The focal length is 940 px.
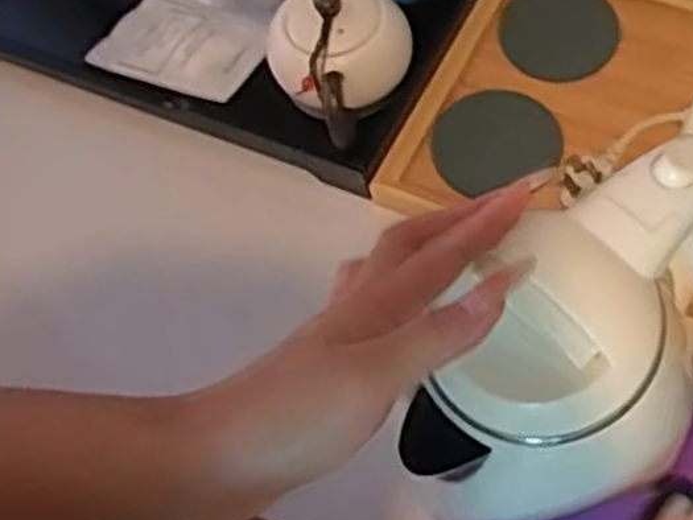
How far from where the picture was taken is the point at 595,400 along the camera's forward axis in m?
0.34

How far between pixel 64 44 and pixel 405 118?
24.9cm

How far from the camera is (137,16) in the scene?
67.8 centimetres

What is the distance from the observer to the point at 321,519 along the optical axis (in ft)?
1.87

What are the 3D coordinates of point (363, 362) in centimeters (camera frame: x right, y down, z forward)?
(0.7, 3.2, 31.6)

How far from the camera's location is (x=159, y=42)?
661mm

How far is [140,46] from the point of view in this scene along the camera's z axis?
661 millimetres

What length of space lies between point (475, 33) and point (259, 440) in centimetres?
38.4

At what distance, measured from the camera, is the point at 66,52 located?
0.69 meters

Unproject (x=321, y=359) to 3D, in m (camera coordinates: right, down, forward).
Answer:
(-0.006, 0.031, 0.323)

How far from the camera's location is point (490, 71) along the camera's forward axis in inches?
24.59

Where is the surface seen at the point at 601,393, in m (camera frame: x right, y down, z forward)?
(0.093, 0.049, 0.342)

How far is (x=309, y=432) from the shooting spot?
312 mm

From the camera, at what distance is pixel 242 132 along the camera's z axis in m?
0.61

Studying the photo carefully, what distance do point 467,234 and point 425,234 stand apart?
17 mm

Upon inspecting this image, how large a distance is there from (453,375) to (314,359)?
6.3 centimetres
